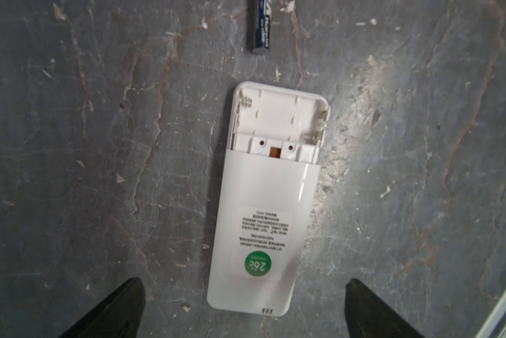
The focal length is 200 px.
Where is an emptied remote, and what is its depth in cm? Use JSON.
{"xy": [265, 195], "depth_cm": 11.3}
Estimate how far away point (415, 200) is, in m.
0.133
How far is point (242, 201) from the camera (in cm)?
11.3
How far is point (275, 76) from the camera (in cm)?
11.9
